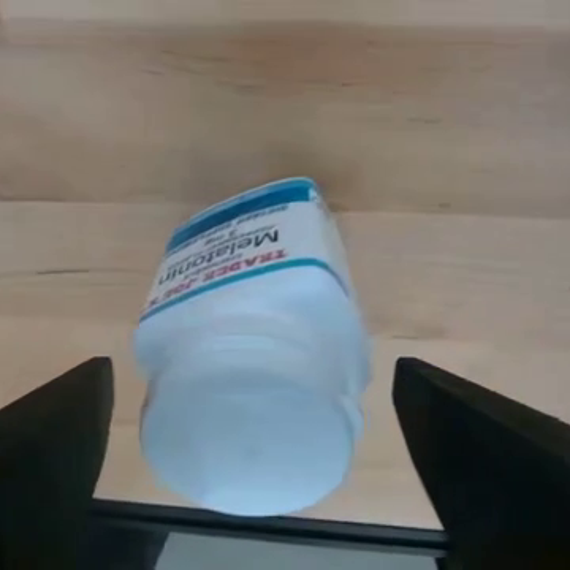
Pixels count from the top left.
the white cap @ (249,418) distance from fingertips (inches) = 1.0
